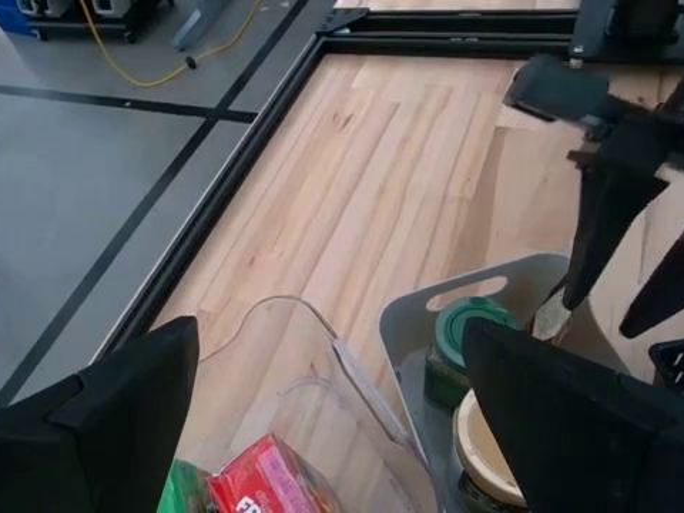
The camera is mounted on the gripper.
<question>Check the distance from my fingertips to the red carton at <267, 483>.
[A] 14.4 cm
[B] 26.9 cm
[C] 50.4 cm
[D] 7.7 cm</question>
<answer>A</answer>
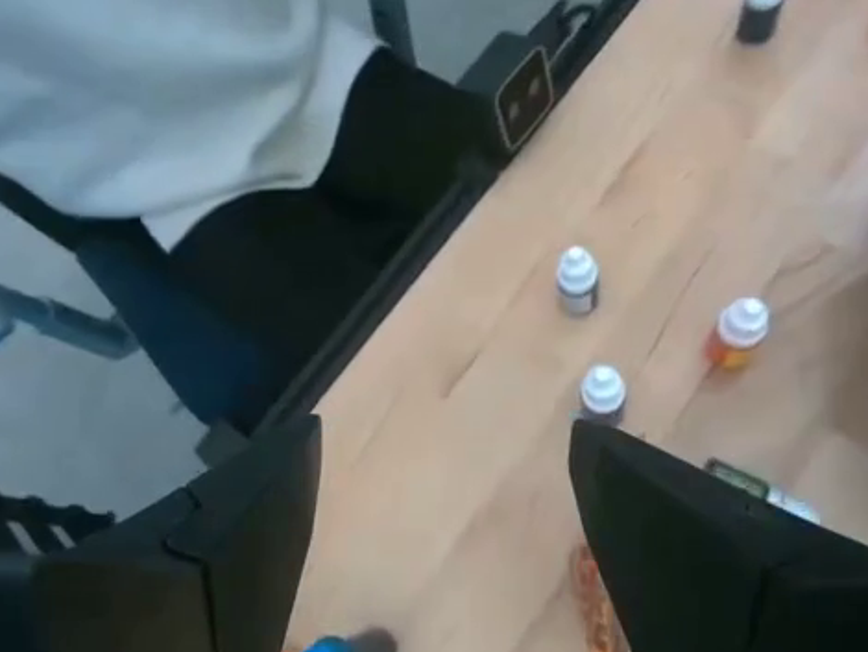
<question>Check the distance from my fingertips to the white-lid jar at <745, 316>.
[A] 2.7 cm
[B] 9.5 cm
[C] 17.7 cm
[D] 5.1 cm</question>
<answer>C</answer>
